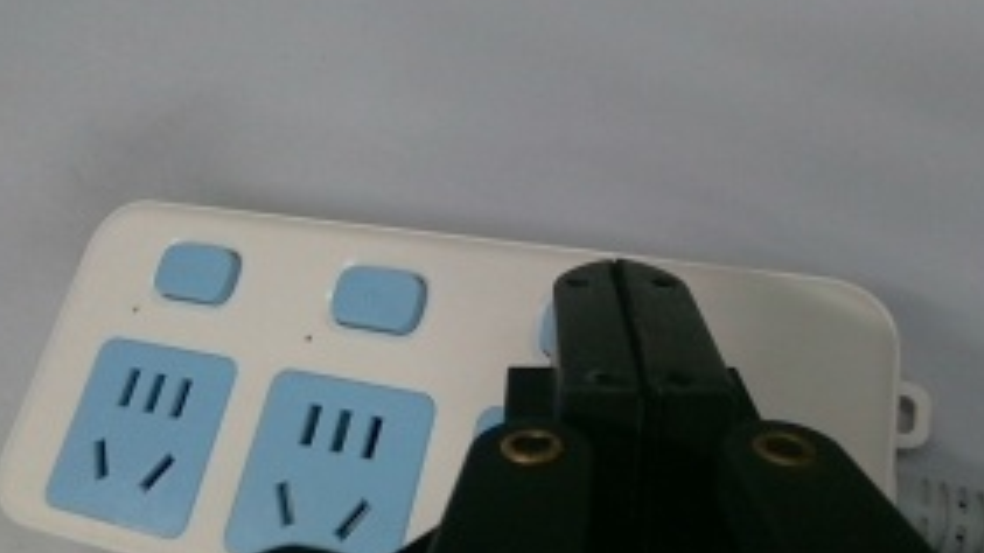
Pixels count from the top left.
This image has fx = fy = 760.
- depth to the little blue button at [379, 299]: 5.6 inches
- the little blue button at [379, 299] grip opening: 0.5 inches
